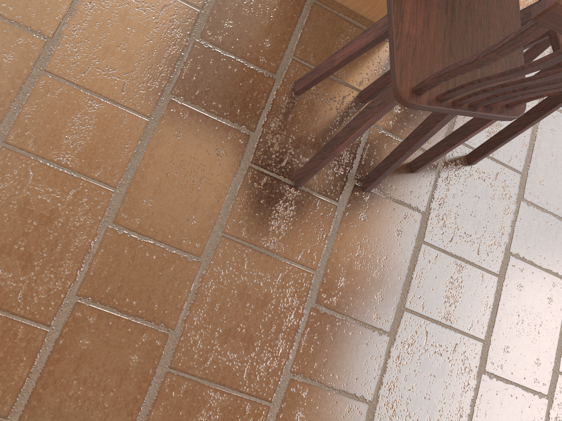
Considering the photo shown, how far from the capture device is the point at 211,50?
6.43 ft

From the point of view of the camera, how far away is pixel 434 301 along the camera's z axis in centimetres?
206

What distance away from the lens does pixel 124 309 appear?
170 centimetres

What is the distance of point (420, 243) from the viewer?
209cm

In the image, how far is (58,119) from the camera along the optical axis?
1745 mm

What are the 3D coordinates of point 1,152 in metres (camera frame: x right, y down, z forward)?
(-0.96, -0.20, 1.67)

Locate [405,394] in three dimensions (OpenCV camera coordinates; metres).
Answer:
(0.50, 0.74, 1.95)

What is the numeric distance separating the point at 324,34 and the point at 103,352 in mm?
1560

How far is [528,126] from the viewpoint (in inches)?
73.3

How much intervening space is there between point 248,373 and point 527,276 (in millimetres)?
1353

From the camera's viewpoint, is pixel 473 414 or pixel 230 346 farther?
pixel 473 414

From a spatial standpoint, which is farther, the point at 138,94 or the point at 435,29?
the point at 138,94

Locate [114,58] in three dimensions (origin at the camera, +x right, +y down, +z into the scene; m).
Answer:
(-0.63, -0.57, 1.84)

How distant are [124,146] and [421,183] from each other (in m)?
1.25

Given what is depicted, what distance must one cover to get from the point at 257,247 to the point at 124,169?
1.88 feet

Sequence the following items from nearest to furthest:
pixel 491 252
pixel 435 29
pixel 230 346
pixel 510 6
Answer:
1. pixel 435 29
2. pixel 510 6
3. pixel 230 346
4. pixel 491 252

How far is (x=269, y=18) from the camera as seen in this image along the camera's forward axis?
2064 millimetres

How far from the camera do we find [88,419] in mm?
1608

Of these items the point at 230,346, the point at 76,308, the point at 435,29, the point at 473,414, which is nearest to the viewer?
the point at 435,29

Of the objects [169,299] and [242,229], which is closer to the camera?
[169,299]

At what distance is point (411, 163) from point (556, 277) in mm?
890

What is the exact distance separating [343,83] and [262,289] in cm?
96

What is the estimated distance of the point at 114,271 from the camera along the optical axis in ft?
5.61
